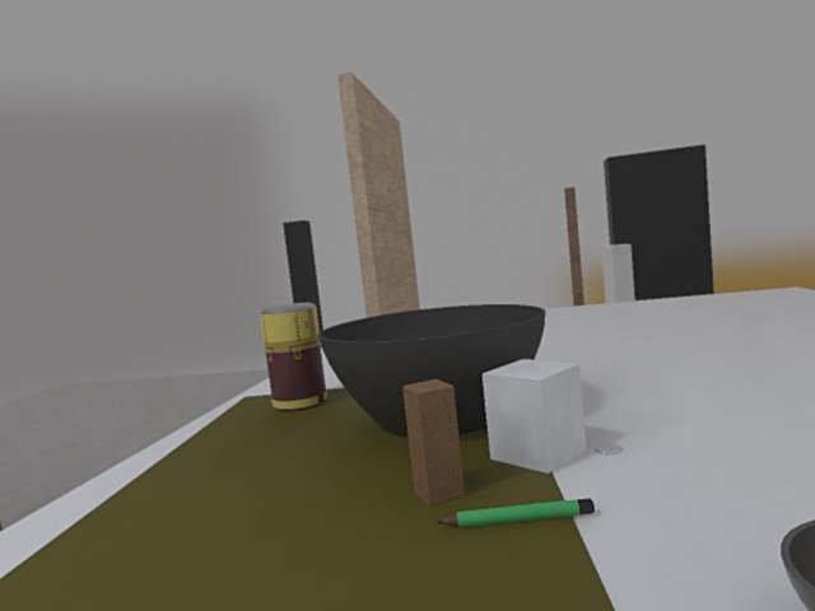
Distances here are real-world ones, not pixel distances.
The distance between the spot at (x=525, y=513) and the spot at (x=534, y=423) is 3 in.
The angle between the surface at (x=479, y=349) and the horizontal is 77°.
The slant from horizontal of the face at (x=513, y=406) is 90°.
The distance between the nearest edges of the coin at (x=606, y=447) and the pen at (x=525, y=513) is 4 in.
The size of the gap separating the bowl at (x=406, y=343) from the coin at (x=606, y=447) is 3 in.
